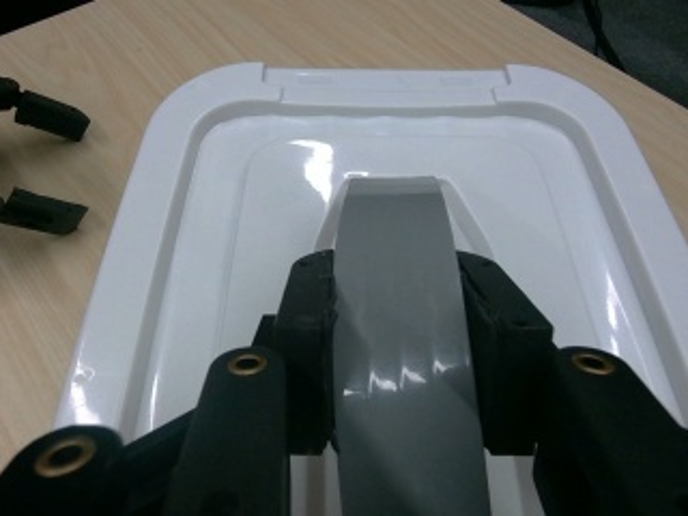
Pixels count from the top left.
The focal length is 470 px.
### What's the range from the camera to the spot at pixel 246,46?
39.3 cm

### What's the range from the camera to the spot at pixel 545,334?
7.4 cm

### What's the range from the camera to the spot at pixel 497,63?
38.8 cm

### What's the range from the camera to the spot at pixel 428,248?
9.6 cm

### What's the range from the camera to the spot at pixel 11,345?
25.7 cm

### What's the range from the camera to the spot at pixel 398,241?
9.9 cm

